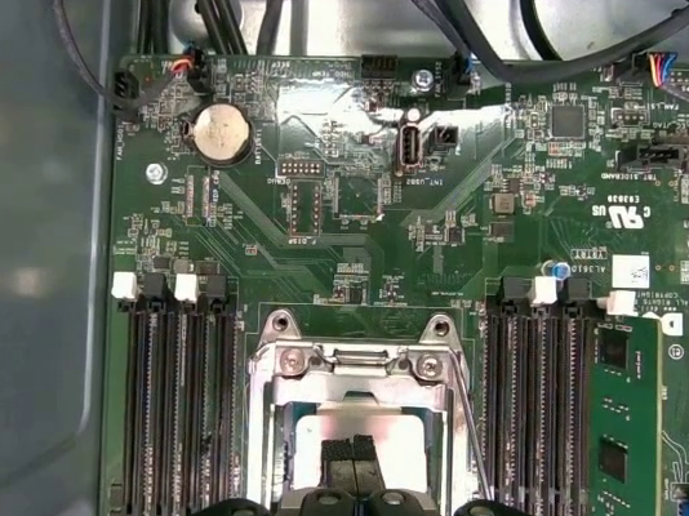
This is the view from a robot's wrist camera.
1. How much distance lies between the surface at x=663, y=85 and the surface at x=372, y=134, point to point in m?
0.096
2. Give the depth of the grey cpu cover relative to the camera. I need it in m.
0.173
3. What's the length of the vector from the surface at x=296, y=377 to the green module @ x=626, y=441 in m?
0.104
